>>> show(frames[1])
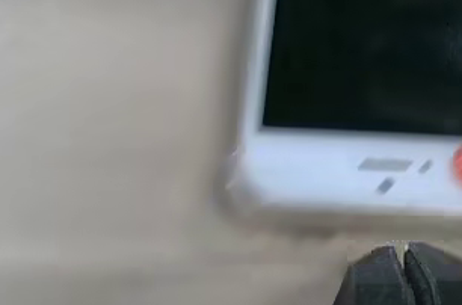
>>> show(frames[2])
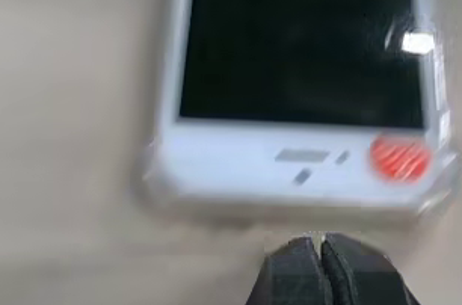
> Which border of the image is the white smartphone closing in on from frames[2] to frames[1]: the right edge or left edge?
right edge
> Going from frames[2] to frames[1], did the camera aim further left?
yes
